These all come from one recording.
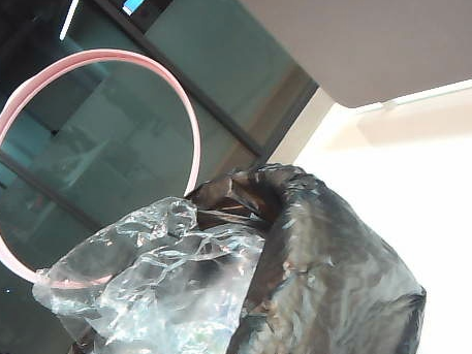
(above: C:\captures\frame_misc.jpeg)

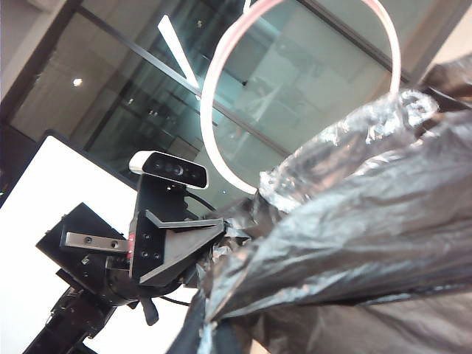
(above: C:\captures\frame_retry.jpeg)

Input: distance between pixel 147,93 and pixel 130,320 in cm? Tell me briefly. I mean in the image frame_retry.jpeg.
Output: 258.0 cm
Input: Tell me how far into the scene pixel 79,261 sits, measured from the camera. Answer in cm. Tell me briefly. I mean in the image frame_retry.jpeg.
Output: 32.0 cm from the camera.
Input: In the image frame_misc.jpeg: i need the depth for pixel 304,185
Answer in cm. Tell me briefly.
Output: 26.7 cm or so.
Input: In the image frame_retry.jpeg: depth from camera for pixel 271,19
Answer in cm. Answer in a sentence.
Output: That's 280.6 cm.
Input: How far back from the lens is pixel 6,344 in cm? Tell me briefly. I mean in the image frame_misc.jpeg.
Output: About 257.6 cm from the camera.
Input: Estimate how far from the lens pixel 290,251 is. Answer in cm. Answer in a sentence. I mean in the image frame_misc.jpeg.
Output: Pixel 290,251 sits about 21.6 cm away.
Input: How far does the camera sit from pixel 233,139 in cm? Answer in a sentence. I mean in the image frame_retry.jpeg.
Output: It's roughly 285.5 cm from the lens.
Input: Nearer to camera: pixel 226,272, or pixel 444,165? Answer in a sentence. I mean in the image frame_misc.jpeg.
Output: Pixel 226,272 is closest.
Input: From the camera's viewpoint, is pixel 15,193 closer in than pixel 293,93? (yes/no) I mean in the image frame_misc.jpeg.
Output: Yes.
